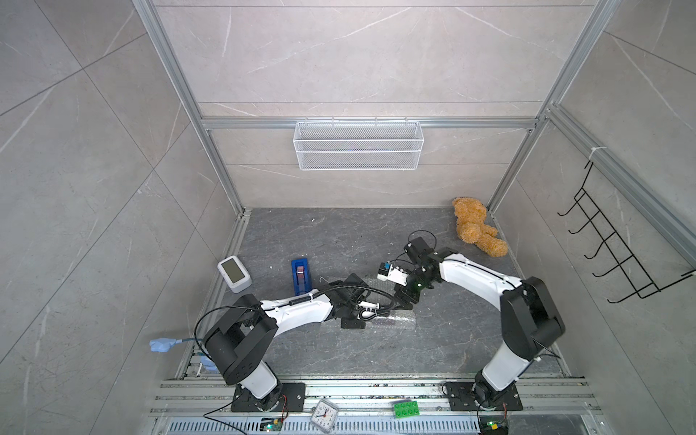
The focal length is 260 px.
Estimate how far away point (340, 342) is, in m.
0.855
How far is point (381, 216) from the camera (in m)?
1.205
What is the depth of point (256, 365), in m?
0.472
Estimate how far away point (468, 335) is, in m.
0.874
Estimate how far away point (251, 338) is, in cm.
44.6
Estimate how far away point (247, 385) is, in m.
0.555
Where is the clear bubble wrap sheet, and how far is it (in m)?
(401, 319), 0.842 m
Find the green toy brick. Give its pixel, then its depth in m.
(409, 409), 0.701 m
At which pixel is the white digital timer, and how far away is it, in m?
(235, 274), 0.964 m
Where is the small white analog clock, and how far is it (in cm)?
(324, 414), 70.8 cm
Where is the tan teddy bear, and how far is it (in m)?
(468, 223), 0.969 m
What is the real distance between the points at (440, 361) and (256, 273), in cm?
71.5
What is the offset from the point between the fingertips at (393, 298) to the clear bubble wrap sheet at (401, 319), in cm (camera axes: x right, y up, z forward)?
2.3, -5.6, -3.3
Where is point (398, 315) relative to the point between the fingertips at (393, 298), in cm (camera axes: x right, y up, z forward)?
1.2, -4.7, -2.9
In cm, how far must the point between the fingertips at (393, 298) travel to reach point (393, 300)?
7.8
